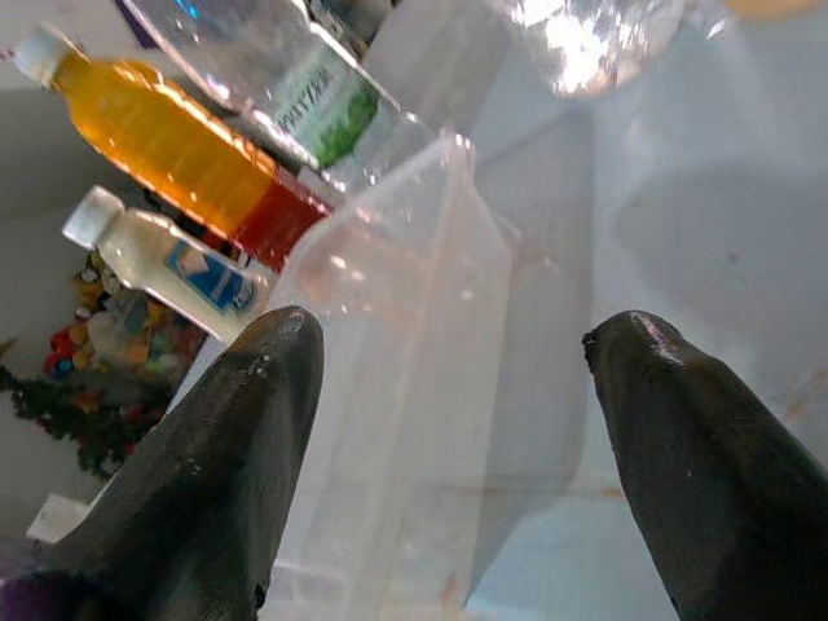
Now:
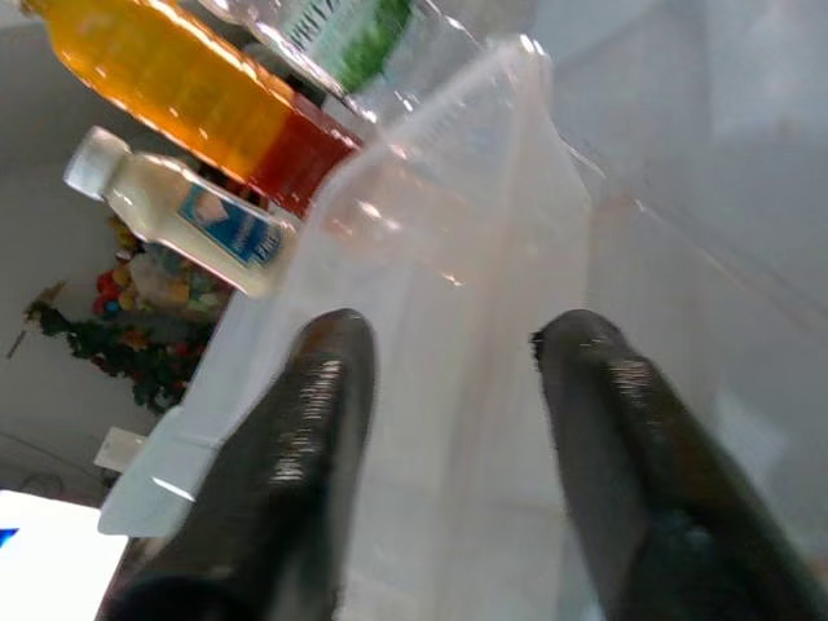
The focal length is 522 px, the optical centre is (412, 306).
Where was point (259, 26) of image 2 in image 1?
[253, 113]
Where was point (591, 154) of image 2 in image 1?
[514, 222]
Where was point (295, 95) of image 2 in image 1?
[277, 166]
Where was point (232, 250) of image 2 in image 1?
[210, 299]
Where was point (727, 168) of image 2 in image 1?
[603, 233]
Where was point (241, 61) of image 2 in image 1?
[233, 138]
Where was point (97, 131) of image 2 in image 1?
[96, 189]
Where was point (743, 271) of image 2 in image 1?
[608, 304]
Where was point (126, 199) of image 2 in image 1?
[116, 250]
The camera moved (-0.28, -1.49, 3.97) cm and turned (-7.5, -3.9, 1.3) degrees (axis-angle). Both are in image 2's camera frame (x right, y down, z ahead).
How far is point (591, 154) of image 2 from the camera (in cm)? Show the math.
Match in image 1: (514, 222)
Lens distortion: small
Corrected for the turn = (514, 222) rotated by (7.5, 3.9, -1.3) degrees = (552, 145)
Disparity in x = 552 - 591 = -39 px
Pixels from centre = 552 - 412 = 140 px
Depth = (focal length * move right - pixels from centre * move ahead) / disparity = (522 * (-0.28) - 140 * 3.97) / (-39) = (-146.16 - 555.8) / (-39) = -701.96 / (-39) = 18.0 cm
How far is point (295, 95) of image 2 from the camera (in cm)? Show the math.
Match in image 1: (277, 166)
Lens distortion: small
Corrected for the turn = (277, 166) rotated by (7.5, 3.9, -1.3) degrees = (305, 95)
Disparity in x = 305 - 295 = 10 px
Pixels from centre = 305 - 412 = -107 px
Depth = (focal length * move right - pixels from centre * move ahead) / disparity = (522 * (-0.28) - (-107) * 3.97) / 10 = (-146.16 - (-424.79)) / 10 = 278.63 / 10 = 27.9 cm
